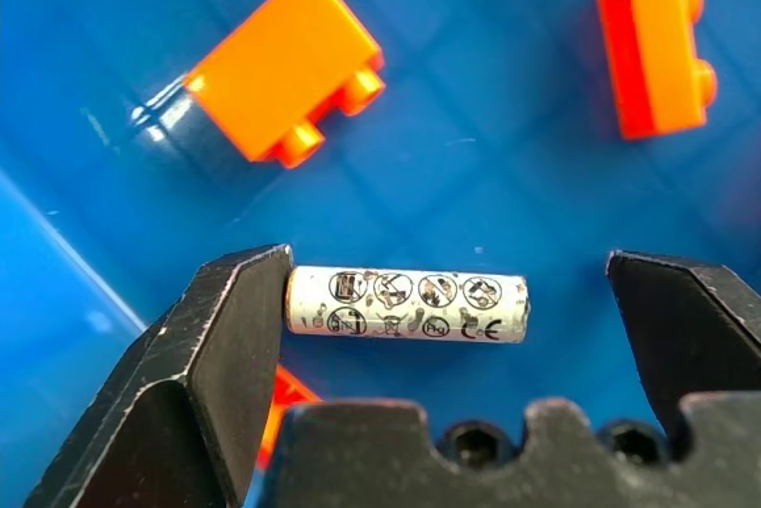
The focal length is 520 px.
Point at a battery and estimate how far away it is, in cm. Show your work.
Pixel: (331, 300)
Opposite edges: (405, 337), (408, 270)
Span in the image = sqrt((408 - 405)**2 + (337 - 270)**2) = 67 px
Physical span ~ 1.3 cm
Distance = focal length * physical span / span in the image = 520 * 1.3 / 67 = 10.1 cm
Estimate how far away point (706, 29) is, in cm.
10.2
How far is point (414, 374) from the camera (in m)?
0.114
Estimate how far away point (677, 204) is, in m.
0.108
